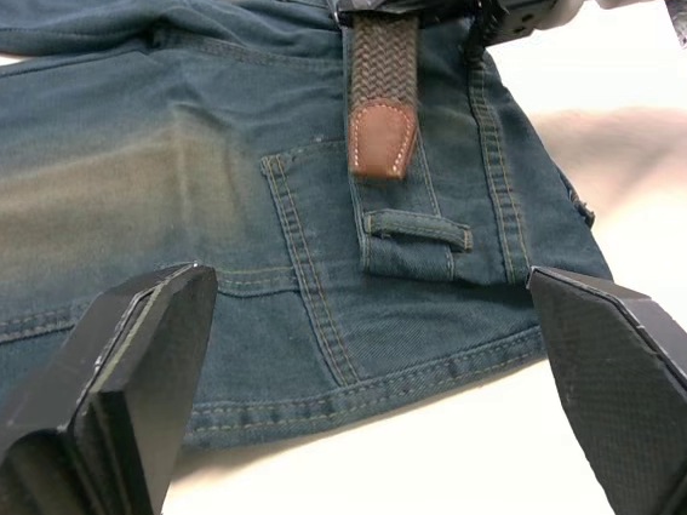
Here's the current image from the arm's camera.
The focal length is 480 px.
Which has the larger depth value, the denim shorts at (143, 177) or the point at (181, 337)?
The denim shorts at (143, 177)
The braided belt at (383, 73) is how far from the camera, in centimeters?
About 21.2 cm
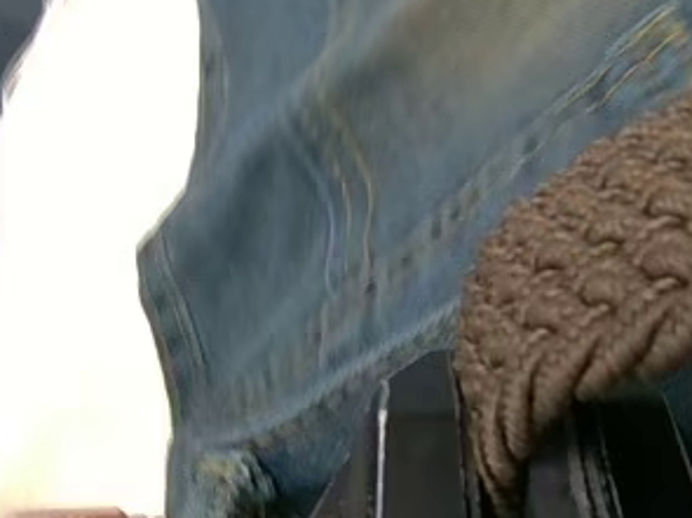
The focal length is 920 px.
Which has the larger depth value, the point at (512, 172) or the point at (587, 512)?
The point at (512, 172)
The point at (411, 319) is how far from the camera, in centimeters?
About 14.9 cm
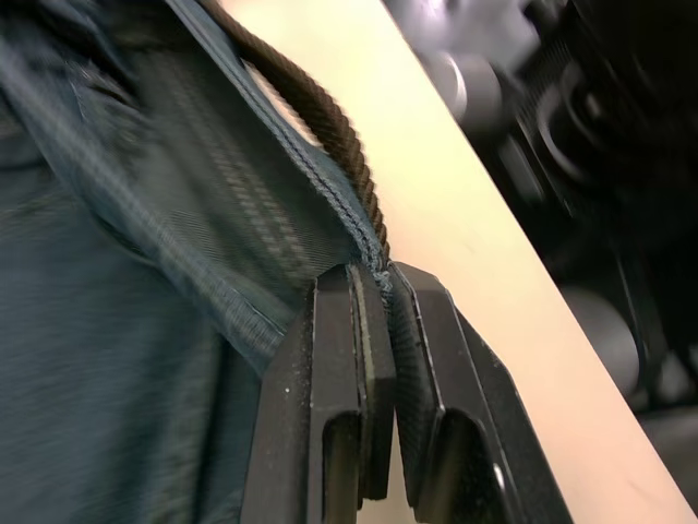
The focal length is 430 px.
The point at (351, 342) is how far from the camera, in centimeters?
About 6.4 cm
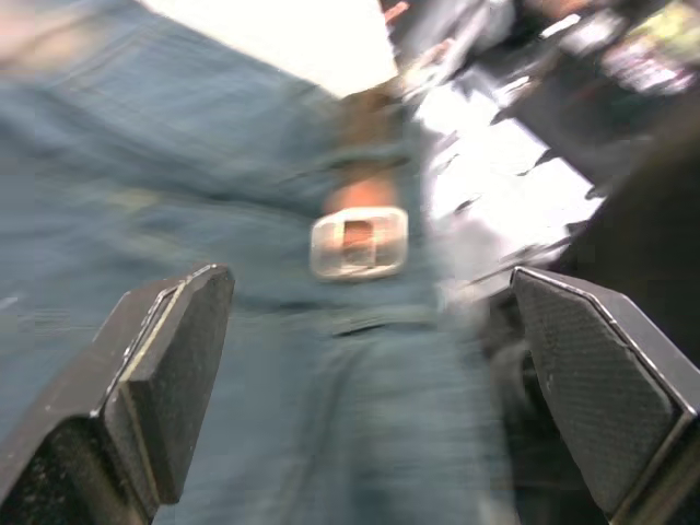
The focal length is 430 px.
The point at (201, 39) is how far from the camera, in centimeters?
About 37.4 cm
